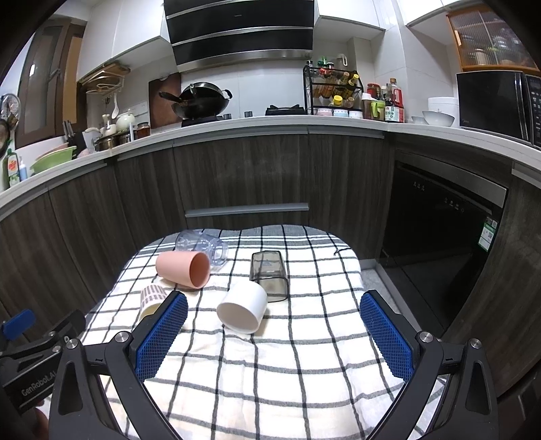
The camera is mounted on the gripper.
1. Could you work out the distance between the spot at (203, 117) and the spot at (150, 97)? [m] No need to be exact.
~0.64 m
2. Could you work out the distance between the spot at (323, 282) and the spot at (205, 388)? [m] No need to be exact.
~0.28 m
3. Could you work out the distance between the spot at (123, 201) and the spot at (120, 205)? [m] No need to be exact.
~0.03 m
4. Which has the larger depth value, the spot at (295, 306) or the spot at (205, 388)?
The spot at (295, 306)
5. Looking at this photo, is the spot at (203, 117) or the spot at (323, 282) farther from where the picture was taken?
The spot at (203, 117)
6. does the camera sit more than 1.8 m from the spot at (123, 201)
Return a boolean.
False
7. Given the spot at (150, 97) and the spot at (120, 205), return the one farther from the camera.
The spot at (150, 97)
